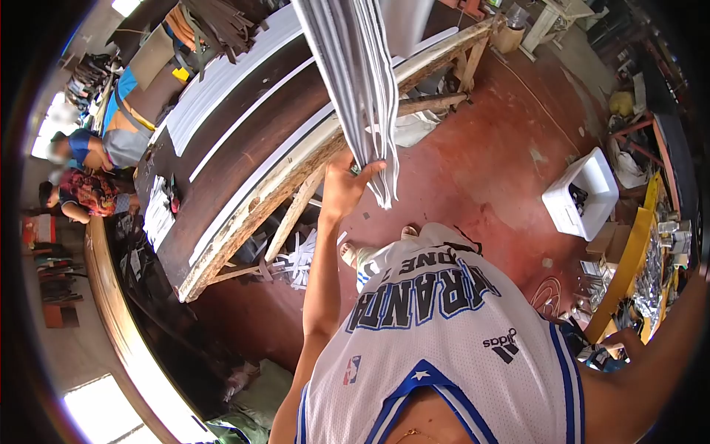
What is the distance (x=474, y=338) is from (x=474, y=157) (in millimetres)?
1435

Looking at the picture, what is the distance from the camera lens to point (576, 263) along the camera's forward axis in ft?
4.16

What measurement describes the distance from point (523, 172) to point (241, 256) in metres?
2.11

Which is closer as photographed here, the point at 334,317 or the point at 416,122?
the point at 334,317

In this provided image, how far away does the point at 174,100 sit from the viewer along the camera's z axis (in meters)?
0.62

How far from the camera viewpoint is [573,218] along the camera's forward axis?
39.44 inches

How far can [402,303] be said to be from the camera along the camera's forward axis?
0.31 metres

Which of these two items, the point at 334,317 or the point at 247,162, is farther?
the point at 247,162

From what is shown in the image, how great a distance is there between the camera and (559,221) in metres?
1.19

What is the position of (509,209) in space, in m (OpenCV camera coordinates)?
(0.964, -0.090, 1.334)

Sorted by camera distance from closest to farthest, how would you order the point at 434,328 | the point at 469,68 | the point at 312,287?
the point at 434,328, the point at 312,287, the point at 469,68

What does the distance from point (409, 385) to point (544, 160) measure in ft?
6.22

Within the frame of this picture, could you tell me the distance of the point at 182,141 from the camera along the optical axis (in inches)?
24.81

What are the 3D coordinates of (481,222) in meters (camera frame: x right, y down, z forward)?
(0.741, 0.001, 1.351)

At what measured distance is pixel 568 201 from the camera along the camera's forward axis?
983mm

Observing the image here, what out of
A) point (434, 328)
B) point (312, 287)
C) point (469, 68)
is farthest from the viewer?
point (469, 68)

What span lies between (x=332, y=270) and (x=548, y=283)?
1.72m

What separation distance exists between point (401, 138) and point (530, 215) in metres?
1.06

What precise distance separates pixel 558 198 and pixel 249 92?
175.8 centimetres

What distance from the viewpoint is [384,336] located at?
25.0 cm

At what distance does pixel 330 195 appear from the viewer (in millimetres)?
343

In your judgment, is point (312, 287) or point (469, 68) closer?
point (312, 287)

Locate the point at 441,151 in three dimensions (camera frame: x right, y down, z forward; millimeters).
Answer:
(482, -469, 1389)
